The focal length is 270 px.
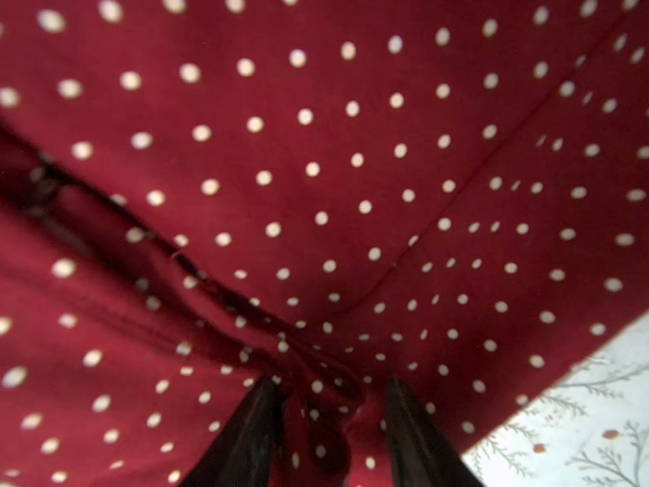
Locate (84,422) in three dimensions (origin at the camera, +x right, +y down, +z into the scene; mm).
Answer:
(-71, 50, 85)

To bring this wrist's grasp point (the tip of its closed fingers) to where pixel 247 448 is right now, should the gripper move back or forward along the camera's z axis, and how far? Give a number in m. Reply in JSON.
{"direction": "back", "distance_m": 0.031}

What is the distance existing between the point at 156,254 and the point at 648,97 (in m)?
0.155

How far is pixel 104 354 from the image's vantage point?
0.086 meters

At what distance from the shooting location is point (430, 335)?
9.8 cm

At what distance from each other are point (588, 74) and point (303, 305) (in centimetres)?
11.5

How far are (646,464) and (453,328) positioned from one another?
0.144 meters

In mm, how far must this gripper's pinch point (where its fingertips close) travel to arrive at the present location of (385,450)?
28

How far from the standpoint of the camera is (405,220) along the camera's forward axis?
8.9cm

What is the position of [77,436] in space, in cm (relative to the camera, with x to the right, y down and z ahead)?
(-7.4, 5.4, 8.6)

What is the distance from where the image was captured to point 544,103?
8.5cm

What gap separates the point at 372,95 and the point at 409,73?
12 millimetres

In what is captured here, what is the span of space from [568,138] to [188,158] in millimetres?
117

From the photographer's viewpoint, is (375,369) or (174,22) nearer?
(174,22)

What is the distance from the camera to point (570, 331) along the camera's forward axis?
95 millimetres

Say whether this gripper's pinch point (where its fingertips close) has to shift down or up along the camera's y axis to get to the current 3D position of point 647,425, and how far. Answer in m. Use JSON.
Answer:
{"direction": "down", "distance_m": 0.032}

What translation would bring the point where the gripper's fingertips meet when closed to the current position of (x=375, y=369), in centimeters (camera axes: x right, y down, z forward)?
(1.4, -0.7, 0.3)

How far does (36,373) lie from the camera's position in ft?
0.267

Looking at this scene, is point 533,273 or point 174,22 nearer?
point 174,22

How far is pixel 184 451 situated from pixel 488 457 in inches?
5.13

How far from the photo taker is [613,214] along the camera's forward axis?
0.087 metres

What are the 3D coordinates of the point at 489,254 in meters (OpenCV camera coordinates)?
(0.057, 0.004, 0.092)

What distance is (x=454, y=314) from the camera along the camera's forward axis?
3.78 inches

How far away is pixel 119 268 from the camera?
0.084 m

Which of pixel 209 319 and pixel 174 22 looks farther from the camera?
pixel 209 319
